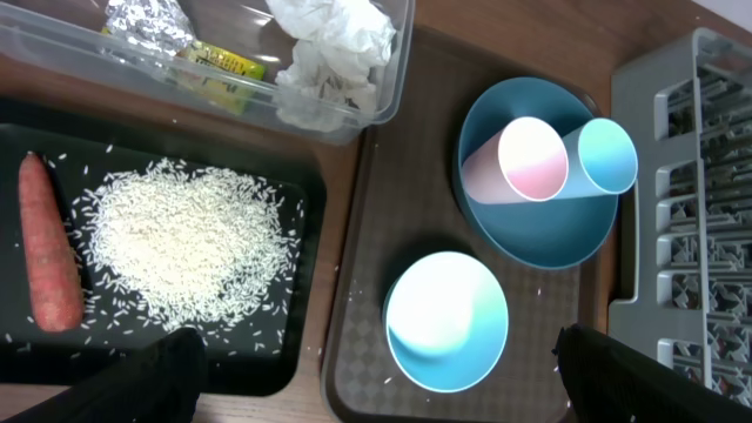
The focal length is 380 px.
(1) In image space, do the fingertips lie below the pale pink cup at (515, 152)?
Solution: Yes.
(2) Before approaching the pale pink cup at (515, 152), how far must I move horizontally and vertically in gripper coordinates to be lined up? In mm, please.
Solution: Aligning the claw with the pale pink cup at (515, 152) in the gripper frame takes 133 millimeters right and 39 millimeters down.
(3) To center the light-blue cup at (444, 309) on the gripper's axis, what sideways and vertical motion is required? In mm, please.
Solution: The alignment correction needed for the light-blue cup at (444, 309) in the gripper's frame is 65 millimeters right and 178 millimeters down.
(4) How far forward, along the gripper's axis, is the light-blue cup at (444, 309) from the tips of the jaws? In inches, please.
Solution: Depth-wise, along the approach, the light-blue cup at (444, 309) lies in front of the fingers by 8.8 inches.
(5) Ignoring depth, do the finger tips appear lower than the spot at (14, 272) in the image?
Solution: Yes.
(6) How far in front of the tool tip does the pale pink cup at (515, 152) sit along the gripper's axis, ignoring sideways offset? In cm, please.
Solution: To be level with the pale pink cup at (515, 152), the gripper must still advance 28.9 centimeters.
